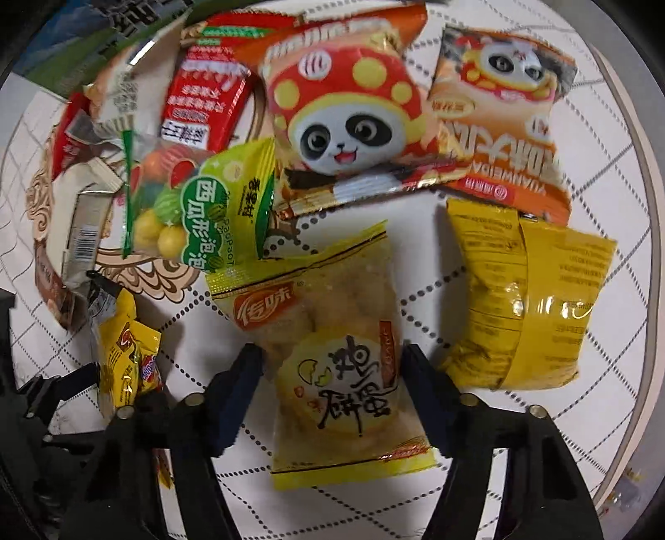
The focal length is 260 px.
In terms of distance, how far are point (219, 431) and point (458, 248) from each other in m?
0.118

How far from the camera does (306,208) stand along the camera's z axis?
4.18 inches

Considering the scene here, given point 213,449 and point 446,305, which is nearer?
point 213,449

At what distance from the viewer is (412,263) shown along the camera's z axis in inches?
4.25

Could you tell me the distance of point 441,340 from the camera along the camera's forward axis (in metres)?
0.110

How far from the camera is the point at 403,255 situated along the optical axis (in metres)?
0.108

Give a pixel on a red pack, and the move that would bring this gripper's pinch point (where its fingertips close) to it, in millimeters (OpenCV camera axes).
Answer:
[203, 104], offset (-69, -131, -26)

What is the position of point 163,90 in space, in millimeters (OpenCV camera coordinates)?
(-105, -119, 102)

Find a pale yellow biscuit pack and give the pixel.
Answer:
[332, 373]

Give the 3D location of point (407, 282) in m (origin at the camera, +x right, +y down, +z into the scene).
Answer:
(0.034, 0.001, 0.109)

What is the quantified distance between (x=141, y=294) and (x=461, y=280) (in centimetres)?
17.8

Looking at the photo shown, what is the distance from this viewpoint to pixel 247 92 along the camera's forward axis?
10.4 centimetres

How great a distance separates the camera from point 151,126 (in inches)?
4.17

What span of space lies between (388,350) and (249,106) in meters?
0.135

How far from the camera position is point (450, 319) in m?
0.109

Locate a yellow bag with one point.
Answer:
(528,303)

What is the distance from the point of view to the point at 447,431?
0.207 feet

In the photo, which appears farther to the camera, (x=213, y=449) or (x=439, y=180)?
(x=439, y=180)

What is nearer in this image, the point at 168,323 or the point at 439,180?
the point at 439,180

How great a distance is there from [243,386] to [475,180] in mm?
130

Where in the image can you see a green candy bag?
[195,207]
